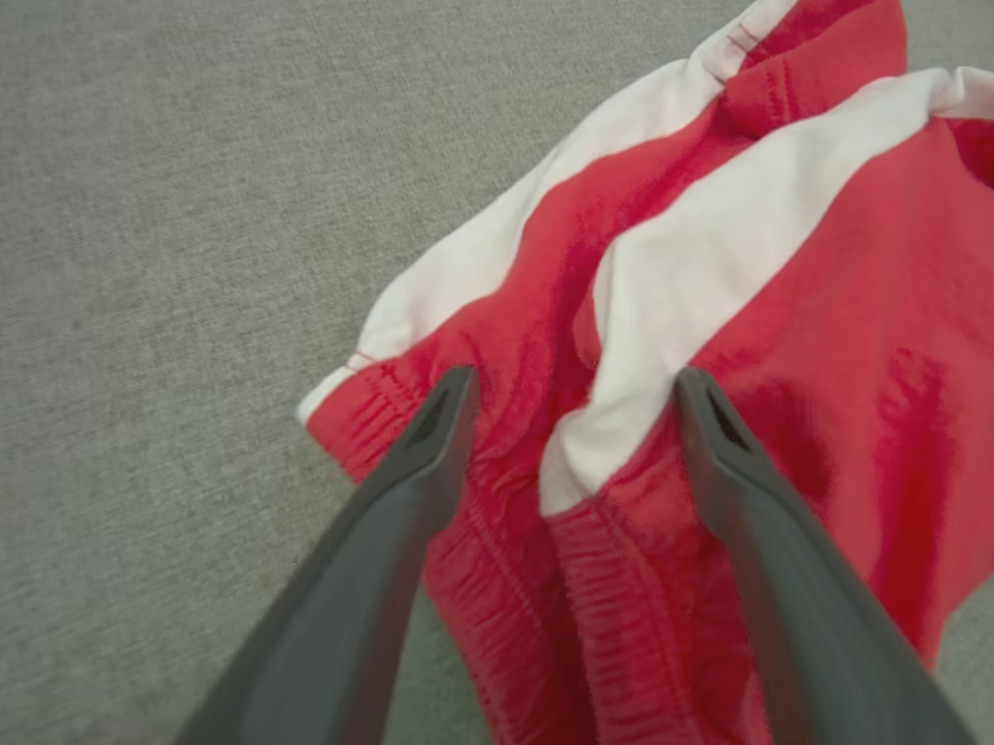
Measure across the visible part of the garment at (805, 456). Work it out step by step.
Real span ≈ 15.2 cm
Endpoints: (559, 144), (940, 628)
Span in the image = √((940 - 559)² + (628 - 144)²) = 616 px
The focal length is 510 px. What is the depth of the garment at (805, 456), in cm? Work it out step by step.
Depth = focal length × real span / span in the image = 510 × 15.2 / 616 = 12.6 cm
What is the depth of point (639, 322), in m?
0.105
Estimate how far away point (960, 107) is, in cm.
17.2
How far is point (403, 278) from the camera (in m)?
0.121
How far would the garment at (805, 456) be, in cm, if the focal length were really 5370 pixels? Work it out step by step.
Depth = focal length × real span / span in the image = 5370 × 15.2 / 616 = 132.5 cm
